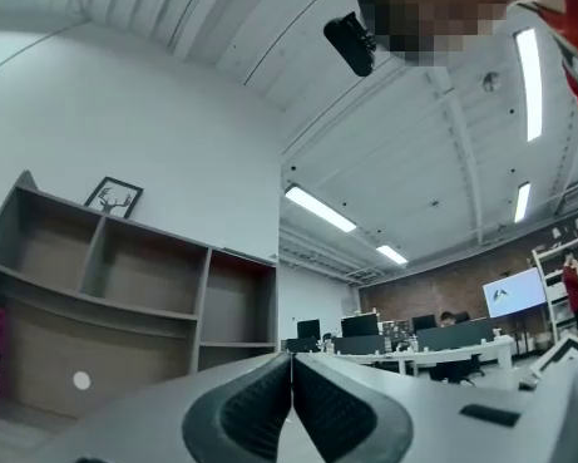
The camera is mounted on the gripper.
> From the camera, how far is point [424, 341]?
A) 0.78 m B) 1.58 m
B)
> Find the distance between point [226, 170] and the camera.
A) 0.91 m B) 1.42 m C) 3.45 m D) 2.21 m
A)
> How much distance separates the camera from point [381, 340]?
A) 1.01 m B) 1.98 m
B)
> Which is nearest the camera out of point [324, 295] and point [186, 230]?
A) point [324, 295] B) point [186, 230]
B)
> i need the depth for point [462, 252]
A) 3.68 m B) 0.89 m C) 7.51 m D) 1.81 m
A)
